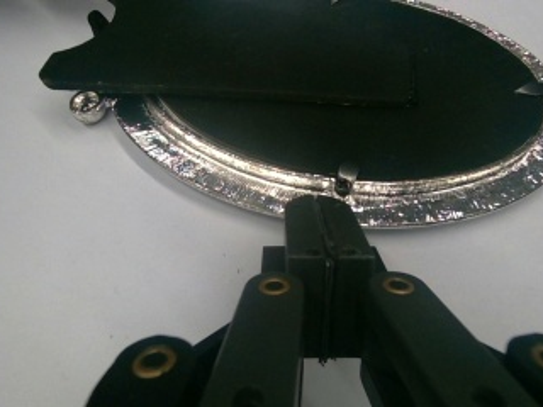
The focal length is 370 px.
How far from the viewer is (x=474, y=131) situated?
0.374ft

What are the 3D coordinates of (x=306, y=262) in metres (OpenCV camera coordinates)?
(0.007, 0.012, 0.073)

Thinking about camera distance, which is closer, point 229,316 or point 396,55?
point 229,316

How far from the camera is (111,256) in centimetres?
11.2

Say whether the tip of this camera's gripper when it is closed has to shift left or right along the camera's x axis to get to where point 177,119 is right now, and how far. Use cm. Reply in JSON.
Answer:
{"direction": "left", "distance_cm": 4.2}

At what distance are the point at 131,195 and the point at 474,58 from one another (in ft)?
0.46

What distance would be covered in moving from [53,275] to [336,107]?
0.10 metres

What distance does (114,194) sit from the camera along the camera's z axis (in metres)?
0.12

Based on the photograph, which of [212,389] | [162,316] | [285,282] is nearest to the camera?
[212,389]

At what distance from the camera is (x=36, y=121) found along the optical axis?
5.46 inches

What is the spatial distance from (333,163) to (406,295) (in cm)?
4.8

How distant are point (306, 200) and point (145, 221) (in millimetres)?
55

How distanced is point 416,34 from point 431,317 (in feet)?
0.45

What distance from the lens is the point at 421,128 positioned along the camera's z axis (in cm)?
11.5

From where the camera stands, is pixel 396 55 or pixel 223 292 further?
pixel 396 55

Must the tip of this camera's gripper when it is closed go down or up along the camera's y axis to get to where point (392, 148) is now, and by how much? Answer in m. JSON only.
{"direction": "up", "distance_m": 0.025}

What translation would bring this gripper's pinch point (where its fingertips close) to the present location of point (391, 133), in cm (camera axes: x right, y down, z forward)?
(2.5, -3.0, 0.1)

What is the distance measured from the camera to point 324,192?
10.1 centimetres

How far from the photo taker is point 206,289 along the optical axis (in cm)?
10.7

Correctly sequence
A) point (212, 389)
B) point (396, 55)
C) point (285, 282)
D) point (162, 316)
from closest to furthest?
point (212, 389) → point (285, 282) → point (162, 316) → point (396, 55)

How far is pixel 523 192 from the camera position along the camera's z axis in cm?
11.7

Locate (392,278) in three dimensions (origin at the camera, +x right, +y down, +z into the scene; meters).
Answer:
(0.023, 0.015, 0.070)

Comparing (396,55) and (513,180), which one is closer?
(513,180)

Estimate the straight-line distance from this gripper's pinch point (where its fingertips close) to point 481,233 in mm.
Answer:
55

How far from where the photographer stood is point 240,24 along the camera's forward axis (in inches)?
5.78

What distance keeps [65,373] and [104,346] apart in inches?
0.42

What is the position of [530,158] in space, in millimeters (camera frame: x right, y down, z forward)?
(83, -14, 115)
